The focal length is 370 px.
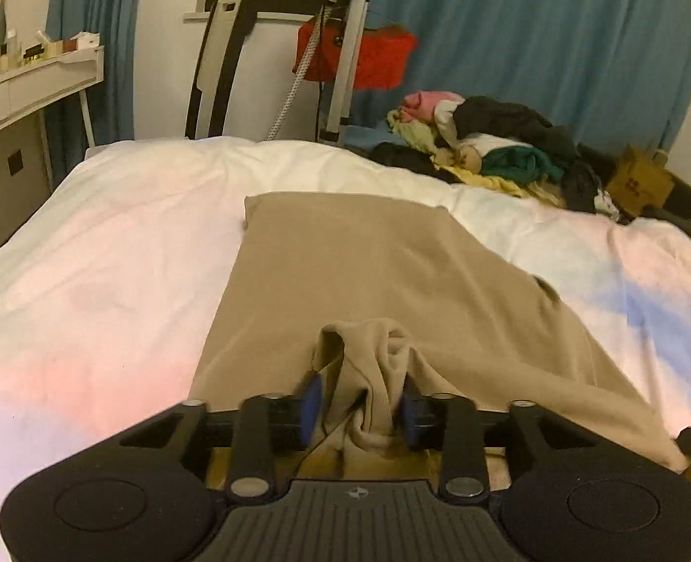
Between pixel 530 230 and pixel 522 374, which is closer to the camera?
pixel 522 374

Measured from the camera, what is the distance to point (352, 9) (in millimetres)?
705

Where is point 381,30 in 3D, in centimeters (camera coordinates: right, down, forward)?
(9.7, -74.4, 89.9)

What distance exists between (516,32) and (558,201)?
0.728 metres

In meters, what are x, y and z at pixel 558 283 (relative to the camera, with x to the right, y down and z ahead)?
(0.240, 0.001, 0.363)

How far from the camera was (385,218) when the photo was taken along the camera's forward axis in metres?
0.278

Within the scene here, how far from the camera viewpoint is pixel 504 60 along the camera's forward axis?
117.4 cm

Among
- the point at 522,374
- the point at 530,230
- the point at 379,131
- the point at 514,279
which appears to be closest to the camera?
the point at 522,374

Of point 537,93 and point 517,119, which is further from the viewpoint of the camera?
point 537,93

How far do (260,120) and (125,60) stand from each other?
691mm

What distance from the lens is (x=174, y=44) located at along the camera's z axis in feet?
3.884

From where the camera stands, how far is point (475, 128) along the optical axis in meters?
1.001

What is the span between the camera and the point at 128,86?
1.233m

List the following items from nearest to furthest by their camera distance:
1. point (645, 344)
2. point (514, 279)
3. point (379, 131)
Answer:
point (514, 279)
point (645, 344)
point (379, 131)

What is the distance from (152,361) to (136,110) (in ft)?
5.397

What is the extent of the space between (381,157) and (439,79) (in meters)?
0.504

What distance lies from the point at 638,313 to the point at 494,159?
0.788 m

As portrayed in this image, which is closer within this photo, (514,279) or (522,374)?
(522,374)

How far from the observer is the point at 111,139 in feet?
4.281

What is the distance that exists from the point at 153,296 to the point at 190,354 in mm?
58

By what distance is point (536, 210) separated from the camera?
496 mm

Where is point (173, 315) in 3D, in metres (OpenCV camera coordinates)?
(-0.116, 0.023, 0.228)

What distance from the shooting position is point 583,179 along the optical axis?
1.020m
